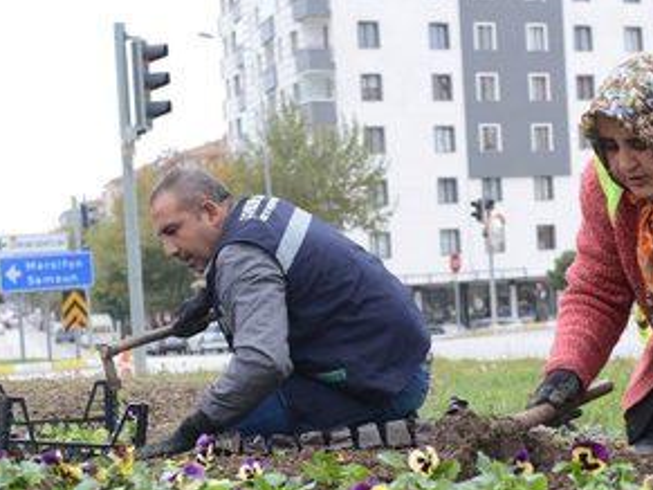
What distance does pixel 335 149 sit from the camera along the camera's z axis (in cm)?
4778

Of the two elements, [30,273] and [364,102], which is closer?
[30,273]

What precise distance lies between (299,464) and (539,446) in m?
0.73

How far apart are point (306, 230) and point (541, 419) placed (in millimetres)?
1138

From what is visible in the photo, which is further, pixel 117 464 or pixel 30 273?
pixel 30 273

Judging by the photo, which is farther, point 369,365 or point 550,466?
point 369,365

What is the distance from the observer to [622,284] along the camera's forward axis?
4.31 meters

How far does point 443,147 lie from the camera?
59935mm

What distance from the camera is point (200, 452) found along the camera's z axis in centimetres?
384

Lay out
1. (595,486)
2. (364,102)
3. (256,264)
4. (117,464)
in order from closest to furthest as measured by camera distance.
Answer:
(595,486), (117,464), (256,264), (364,102)

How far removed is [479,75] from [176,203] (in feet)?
185

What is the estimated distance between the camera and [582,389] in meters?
4.12

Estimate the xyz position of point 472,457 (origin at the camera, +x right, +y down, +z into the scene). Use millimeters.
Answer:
(388, 565, 3679)

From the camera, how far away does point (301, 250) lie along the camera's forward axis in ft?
15.2

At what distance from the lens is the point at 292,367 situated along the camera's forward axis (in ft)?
15.2

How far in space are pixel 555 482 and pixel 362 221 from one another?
4546 cm

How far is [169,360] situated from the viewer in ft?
88.6

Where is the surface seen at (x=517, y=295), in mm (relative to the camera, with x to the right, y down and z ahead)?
(8347, 2207, 60673)

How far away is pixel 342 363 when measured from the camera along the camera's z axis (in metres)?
4.78

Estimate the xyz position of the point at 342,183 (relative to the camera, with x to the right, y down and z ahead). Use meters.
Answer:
(0.54, -2.10, 47.74)

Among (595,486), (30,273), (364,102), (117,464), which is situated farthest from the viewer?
(364,102)

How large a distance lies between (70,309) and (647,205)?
20.0 m

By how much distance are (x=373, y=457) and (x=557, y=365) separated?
0.72 metres
